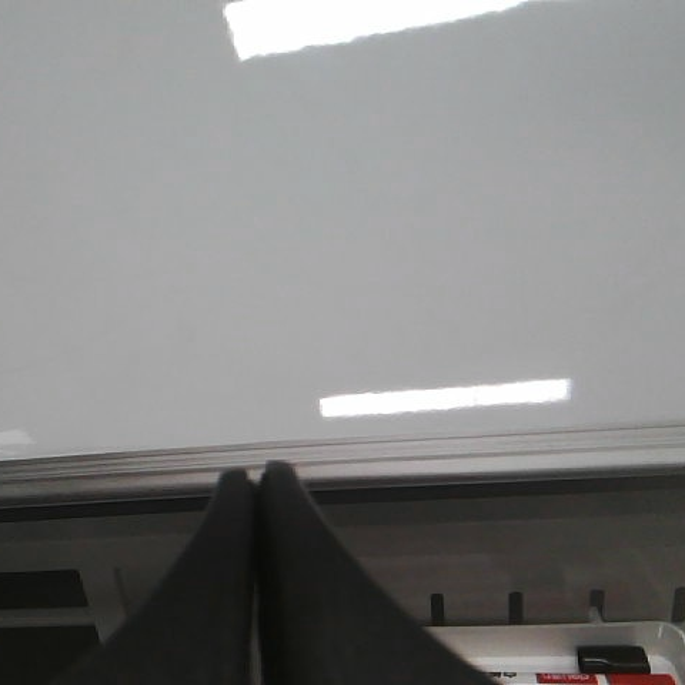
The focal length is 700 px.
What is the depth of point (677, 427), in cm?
28.2
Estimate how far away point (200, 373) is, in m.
0.32
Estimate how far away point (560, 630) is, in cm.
36.8
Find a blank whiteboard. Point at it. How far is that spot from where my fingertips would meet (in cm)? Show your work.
Where the fingertips would meet: pixel (264, 517), depth ≈ 11.7 cm
Blank whiteboard: pixel (254, 230), depth ≈ 32.4 cm
Ahead = object depth - fingertip depth = 32.4 - 11.7 = 20.7 cm
Right of the fingertips ≈ -0.3 cm
Down from the fingertips ≈ -7.7 cm
Total distance = √(ahead² + right² + down²) = √(20.7² + (-0.3)² + (-7.7)²) = 22.1 cm
